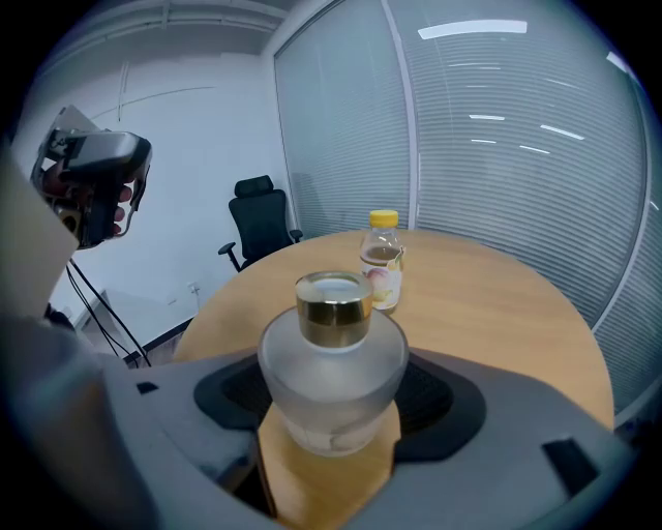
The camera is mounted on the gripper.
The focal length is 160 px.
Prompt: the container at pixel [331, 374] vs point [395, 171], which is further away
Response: point [395, 171]

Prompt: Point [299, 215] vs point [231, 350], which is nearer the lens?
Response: point [231, 350]

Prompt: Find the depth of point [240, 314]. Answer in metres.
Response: 0.296 meters

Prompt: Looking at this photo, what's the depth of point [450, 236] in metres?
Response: 0.601 meters

